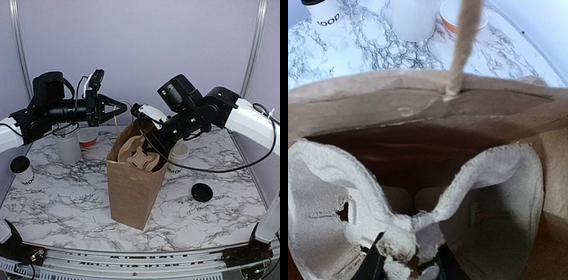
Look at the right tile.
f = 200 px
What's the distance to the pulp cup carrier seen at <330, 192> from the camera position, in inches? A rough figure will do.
4 inches
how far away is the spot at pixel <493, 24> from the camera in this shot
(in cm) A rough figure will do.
47 centimeters
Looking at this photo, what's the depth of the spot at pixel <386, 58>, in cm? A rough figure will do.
42 centimeters
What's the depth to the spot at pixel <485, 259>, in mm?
116 millimeters
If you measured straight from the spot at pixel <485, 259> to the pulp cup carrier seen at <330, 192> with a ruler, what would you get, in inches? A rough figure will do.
4 inches
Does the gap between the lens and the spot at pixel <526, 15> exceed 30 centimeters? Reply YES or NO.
YES
